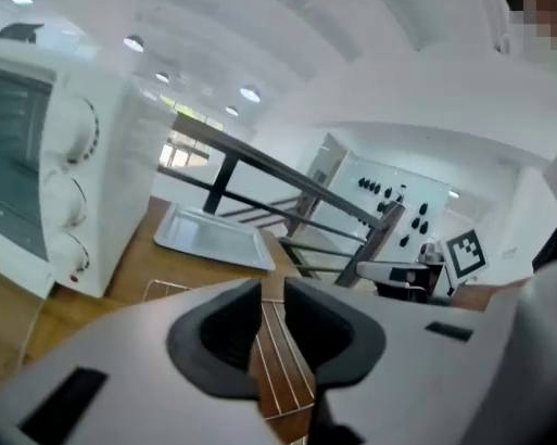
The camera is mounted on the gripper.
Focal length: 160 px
Operator: Tell me the distance from the camera to the tray at x=211, y=239. Answer in millimeters.
Robot: Somewhere near 440 millimeters.
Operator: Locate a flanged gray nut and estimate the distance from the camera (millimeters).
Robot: I can't spot any flanged gray nut.
